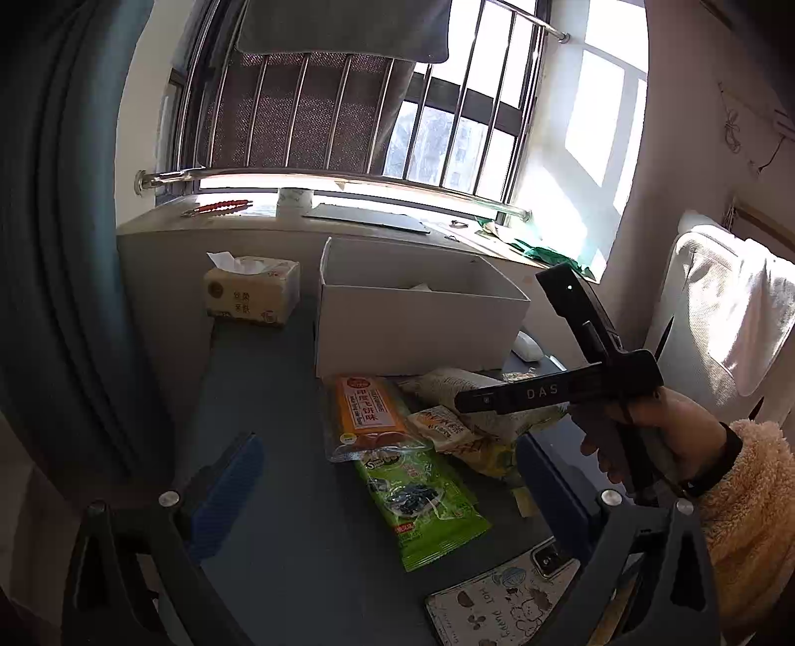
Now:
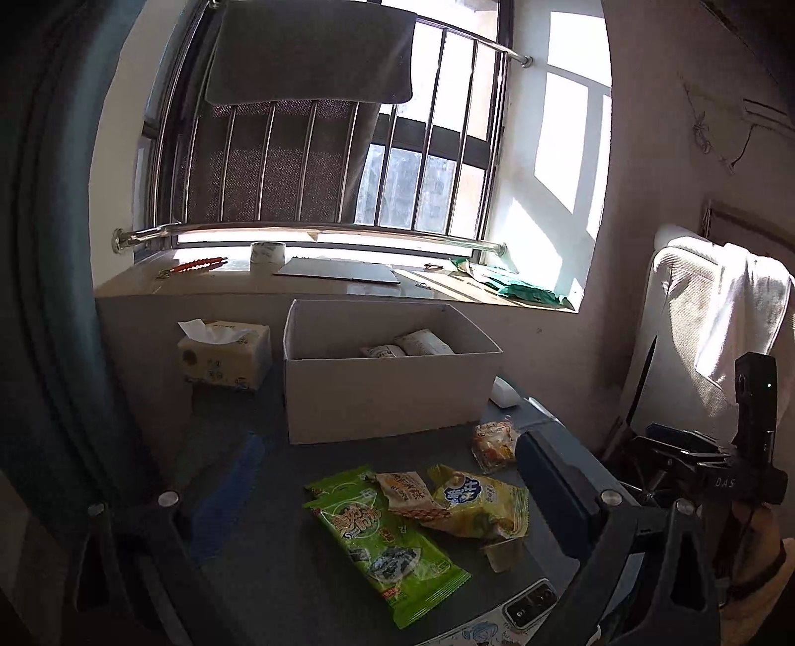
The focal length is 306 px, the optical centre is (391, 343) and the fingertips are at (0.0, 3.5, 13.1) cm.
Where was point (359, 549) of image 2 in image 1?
[379, 479]
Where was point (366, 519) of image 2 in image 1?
[393, 451]
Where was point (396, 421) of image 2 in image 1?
[424, 360]
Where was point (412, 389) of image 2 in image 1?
[444, 327]
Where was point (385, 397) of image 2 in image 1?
[418, 332]
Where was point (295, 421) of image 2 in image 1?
[324, 353]
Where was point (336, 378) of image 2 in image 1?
[373, 307]
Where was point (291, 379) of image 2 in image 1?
[326, 306]
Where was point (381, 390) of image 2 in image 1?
[415, 324]
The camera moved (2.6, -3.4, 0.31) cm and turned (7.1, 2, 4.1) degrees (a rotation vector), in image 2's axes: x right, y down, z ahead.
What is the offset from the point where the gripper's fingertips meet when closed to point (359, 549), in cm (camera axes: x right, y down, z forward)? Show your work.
Match in image 1: (379, 479)
Lens distortion: too large to triangulate
Depth ≈ 20.7 cm
Right of the camera ≈ -2.6 cm
Down from the camera ≈ 16.7 cm
From the fingertips = (right, down, depth) - fingertips = (-2.6, 16.7, 20.7) - (0.0, 3.5, 13.1) = (-2.6, 13.2, 7.6) cm
Would closing now pinch that exact spot? no
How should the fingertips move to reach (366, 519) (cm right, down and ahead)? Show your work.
Match in image 1: (393, 451)
Lens distortion: too large to triangulate
Depth ≈ 24.1 cm
Right of the camera ≈ -2.2 cm
Down from the camera ≈ 15.7 cm
From the fingertips = (right, down, depth) - fingertips = (-2.2, 15.7, 24.1) - (0.0, 3.5, 13.1) = (-2.2, 12.2, 11.0) cm
Would closing now pinch that exact spot? no
